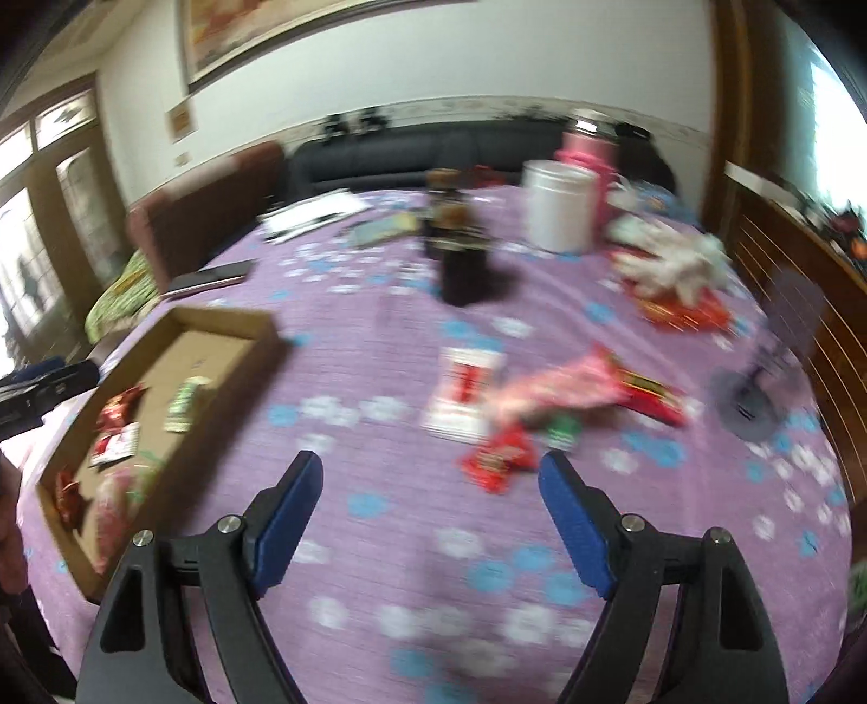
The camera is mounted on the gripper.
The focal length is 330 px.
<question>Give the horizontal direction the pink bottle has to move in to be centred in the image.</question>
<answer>Left.</answer>
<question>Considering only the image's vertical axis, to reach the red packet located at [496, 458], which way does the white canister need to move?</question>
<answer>Down.</answer>
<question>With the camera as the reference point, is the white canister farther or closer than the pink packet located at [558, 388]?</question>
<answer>Farther.</answer>
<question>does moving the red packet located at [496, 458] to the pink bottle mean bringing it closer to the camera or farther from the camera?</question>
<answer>Farther.</answer>
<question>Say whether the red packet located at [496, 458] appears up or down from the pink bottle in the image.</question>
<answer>Down.</answer>
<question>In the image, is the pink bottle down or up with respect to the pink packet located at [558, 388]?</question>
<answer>Up.</answer>
